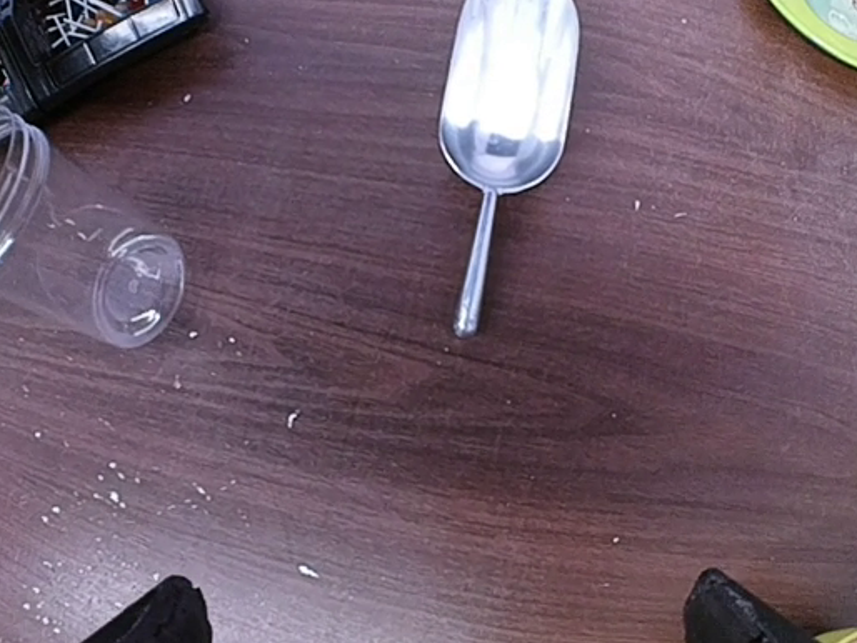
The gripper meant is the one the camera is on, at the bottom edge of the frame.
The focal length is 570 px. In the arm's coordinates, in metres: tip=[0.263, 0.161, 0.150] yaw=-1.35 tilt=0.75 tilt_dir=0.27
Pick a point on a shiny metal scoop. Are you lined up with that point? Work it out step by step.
Shiny metal scoop: at (506, 104)
Where the gripper would land, going straight down: (460, 551)
Gap right in the image ≈ 0.028 m
Gap up in the image ≈ 0.189 m
Image right, in the arm's axes = (cos(yaw), sin(yaw)) = (cos(-1.35), sin(-1.35)) = (0.219, -0.976)
Image up, in the arm's axes = (-sin(yaw), cos(yaw)) = (0.976, 0.219)
Move = gap right × image right + gap up × image up = 0.028 × (0.219, -0.976) + 0.189 × (0.976, 0.219) = (0.191, 0.014) m
Goal = tip + move = (0.263, 0.161) + (0.191, 0.014) = (0.454, 0.175) m
Distance to move = √(0.191² + 0.014²) = 0.192 m
Lined up (within 0.02 m)? 0.192 ≥ 0.02, so no
